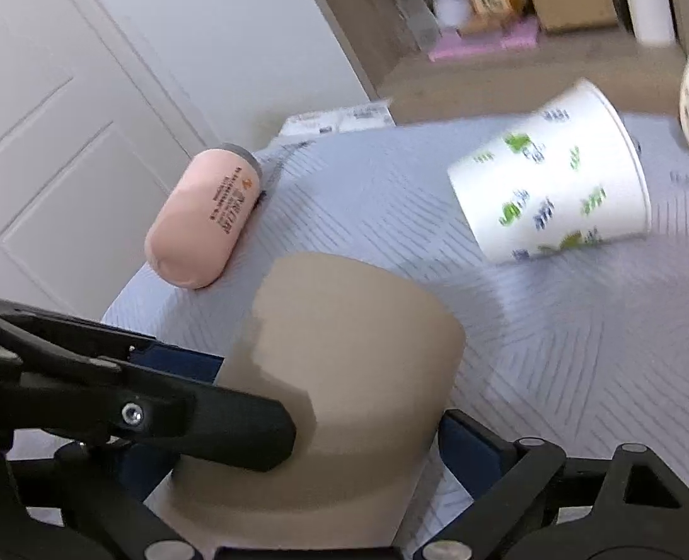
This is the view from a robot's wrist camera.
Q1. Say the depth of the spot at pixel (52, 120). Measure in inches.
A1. About 41.8 inches

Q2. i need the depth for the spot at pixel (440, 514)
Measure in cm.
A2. About 15.7 centimeters

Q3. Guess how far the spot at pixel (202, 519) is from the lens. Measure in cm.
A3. About 11.0 centimeters

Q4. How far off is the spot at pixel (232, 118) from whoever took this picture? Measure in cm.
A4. About 140.8 centimeters

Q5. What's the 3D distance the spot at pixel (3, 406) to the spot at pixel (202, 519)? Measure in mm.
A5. About 69 millimeters

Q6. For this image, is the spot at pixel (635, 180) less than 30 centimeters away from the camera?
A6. Yes

